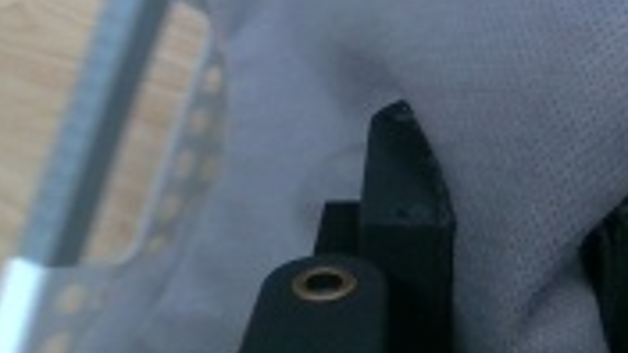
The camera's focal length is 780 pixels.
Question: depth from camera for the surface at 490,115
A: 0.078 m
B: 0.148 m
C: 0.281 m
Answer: A

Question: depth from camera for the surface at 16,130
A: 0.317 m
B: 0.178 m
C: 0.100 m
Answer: A

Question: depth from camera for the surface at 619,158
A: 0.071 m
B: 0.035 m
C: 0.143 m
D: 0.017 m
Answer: A

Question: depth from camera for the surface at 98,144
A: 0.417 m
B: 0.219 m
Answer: B

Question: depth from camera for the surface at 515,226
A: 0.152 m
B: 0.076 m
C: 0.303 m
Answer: B

